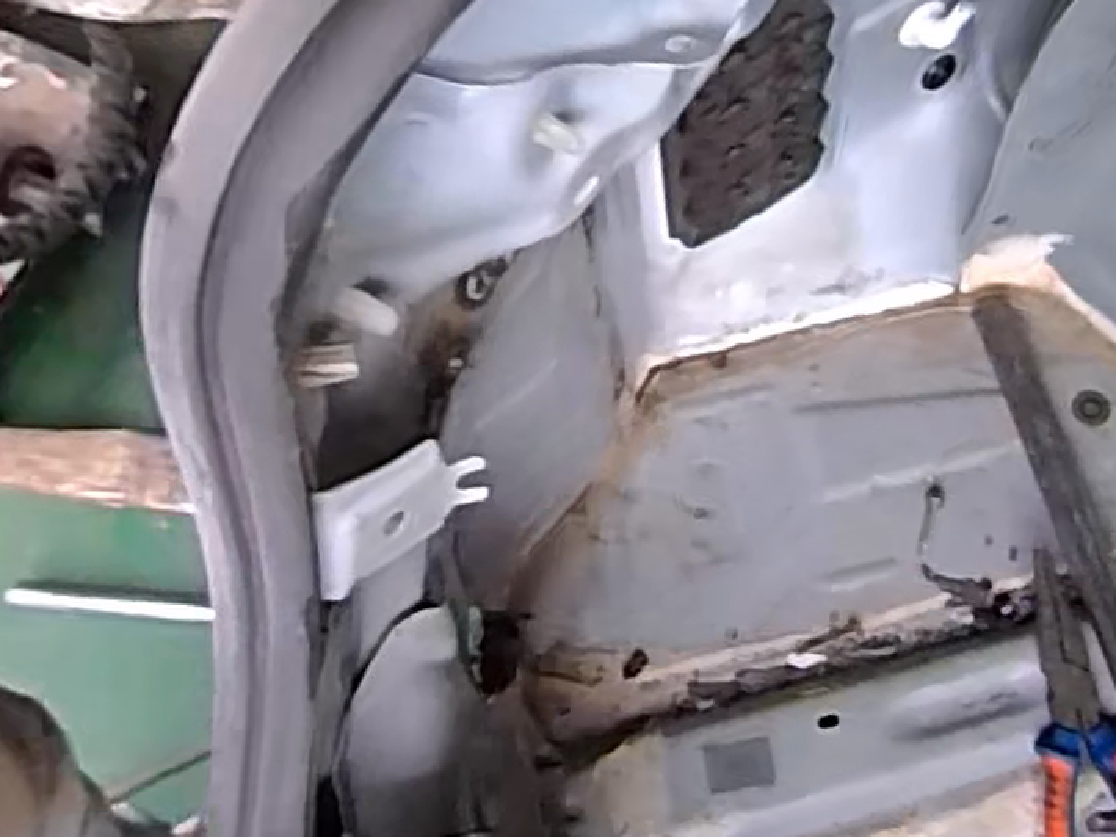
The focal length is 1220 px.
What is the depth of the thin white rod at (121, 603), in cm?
115.7
